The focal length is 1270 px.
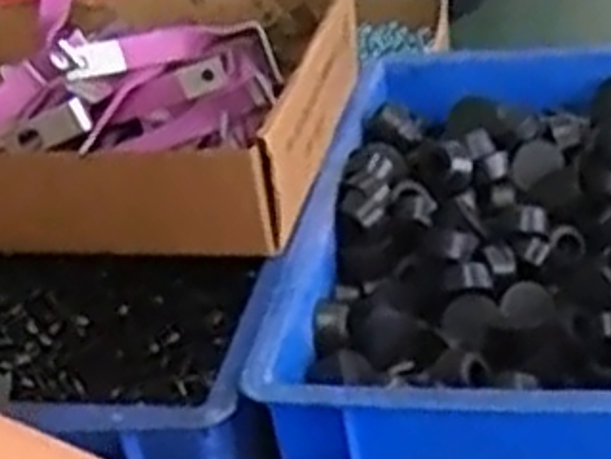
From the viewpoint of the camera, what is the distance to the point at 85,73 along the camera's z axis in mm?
616

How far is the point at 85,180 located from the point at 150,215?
31mm

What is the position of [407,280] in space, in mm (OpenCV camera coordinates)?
(45, 22, 562)

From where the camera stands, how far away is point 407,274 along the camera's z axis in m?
0.562

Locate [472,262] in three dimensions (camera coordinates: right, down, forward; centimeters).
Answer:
(7.2, 1.4, 54.9)

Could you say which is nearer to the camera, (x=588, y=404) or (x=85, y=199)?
(x=588, y=404)

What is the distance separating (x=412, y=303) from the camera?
560 millimetres

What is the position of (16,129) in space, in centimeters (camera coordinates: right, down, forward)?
(-13.6, -4.7, 60.7)

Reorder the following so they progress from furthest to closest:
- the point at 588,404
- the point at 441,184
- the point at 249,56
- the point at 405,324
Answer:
the point at 249,56 → the point at 441,184 → the point at 405,324 → the point at 588,404

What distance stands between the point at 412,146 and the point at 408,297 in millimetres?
106

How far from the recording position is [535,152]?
0.608 metres

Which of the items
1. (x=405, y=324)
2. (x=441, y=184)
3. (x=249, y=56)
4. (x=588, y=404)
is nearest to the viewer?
(x=588, y=404)

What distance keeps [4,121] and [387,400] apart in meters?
0.268

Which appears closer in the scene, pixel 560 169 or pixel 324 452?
pixel 324 452

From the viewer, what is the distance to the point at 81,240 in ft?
1.872

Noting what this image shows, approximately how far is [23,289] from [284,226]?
0.141 metres

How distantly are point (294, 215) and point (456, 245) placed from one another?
0.072 m

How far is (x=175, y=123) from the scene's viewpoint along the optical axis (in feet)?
2.024

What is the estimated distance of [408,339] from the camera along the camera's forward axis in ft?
1.771

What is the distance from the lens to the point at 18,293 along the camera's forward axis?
0.604 meters

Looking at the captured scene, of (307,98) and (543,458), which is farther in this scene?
(307,98)

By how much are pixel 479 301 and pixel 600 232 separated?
0.077 meters

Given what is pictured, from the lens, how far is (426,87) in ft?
2.276
